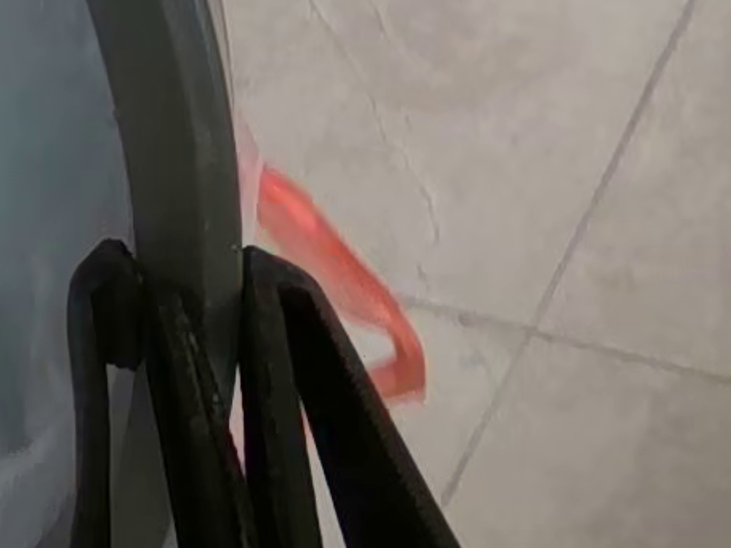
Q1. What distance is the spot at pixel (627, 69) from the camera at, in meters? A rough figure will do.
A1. 0.47m

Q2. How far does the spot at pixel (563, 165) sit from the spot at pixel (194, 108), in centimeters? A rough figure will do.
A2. 37cm

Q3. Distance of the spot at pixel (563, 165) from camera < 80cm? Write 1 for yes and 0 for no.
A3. 1

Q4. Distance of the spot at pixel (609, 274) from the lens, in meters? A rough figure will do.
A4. 0.51m

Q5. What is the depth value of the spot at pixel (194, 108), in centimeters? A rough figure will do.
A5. 12cm

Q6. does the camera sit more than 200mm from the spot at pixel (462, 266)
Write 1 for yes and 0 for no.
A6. 1

